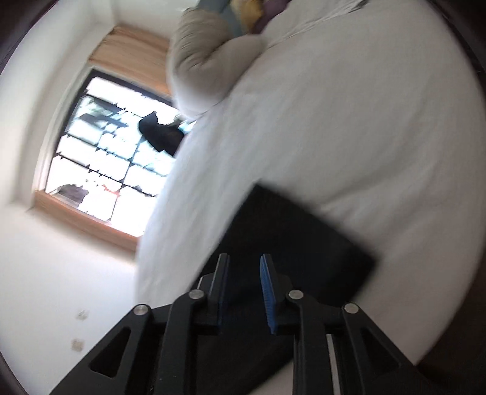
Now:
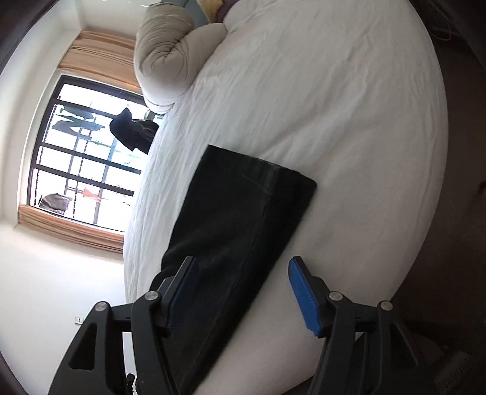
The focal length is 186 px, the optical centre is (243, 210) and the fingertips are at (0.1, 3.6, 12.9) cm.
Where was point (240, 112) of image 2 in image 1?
[292, 143]
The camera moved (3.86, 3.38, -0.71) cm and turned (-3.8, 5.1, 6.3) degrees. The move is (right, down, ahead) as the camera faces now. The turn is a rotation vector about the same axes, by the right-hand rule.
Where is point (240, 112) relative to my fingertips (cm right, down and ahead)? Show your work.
Match in image 1: (292, 143)
Lens distortion: too large to triangulate
Estimated depth ≈ 24.6 cm
Right of the camera ≈ -0.4 cm
Down from the camera ≈ -14.3 cm
From the fingertips = (right, down, depth) - fingertips = (-0.4, -14.3, 24.6) - (0.1, 3.6, 12.9) = (-0.5, -17.9, 11.7) cm
Would closing now pinch that exact spot? no
